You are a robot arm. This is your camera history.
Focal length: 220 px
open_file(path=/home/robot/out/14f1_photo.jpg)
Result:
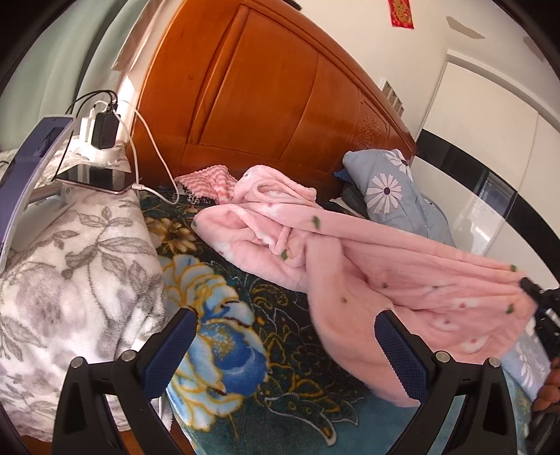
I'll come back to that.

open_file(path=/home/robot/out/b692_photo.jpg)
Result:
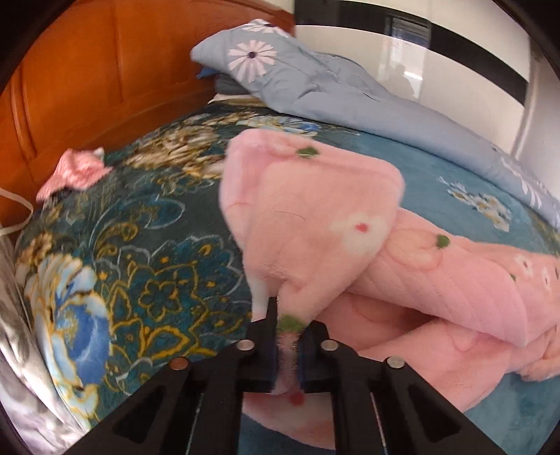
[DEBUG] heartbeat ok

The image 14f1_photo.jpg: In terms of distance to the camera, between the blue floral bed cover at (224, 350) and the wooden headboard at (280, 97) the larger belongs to the wooden headboard.
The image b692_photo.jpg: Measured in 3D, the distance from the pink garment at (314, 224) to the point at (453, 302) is nine centimetres.
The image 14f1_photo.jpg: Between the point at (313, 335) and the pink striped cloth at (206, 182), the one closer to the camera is the point at (313, 335).
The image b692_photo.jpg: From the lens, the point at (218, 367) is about six centimetres away.
